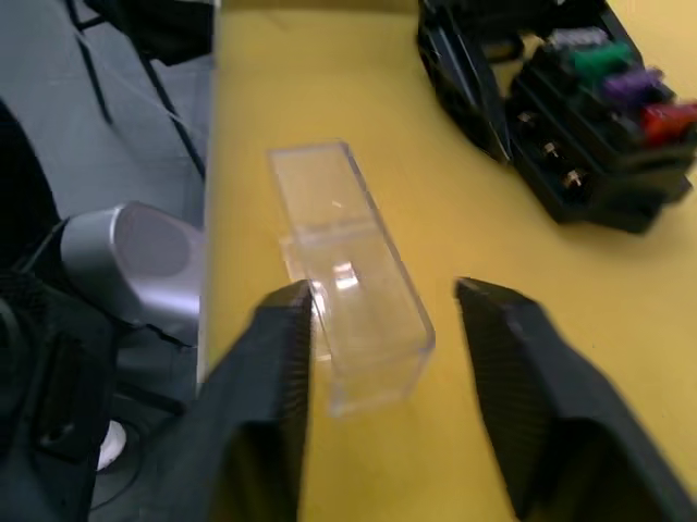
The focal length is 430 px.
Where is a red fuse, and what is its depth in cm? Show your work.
Position in the image: (667, 122)
Opposite edges: (669, 105), (671, 140)
Size in the image = √((671 - 669)² + (140 - 105)²) = 35 px
Real size ≈ 1.1 cm
Distance from the camera = focal length · real size / size in the image = 430 · 1.1 / 35 = 13.5 cm
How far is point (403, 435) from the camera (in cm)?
10.5
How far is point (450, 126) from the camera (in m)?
0.182
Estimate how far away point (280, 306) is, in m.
0.079
